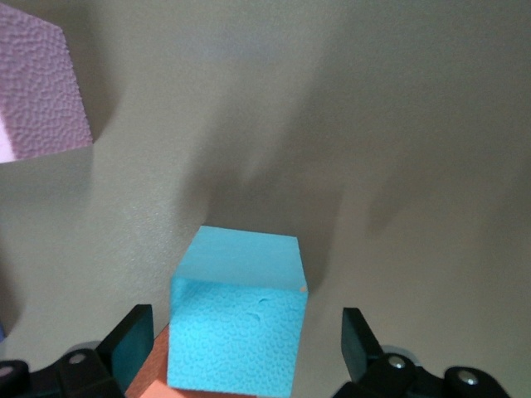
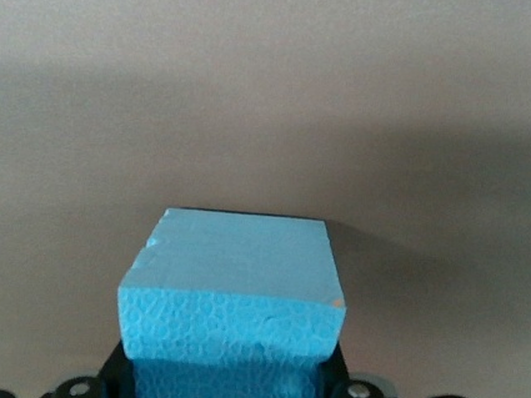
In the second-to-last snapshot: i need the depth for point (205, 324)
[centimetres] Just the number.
14.1
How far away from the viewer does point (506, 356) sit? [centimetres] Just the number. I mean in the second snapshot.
20.7
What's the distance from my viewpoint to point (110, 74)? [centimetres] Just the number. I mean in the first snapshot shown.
17.0
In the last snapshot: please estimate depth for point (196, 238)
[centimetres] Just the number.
15.3
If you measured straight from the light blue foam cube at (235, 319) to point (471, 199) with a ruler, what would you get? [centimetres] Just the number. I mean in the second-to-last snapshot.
15.3
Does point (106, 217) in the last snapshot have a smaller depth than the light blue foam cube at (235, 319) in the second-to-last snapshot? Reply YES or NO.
NO.
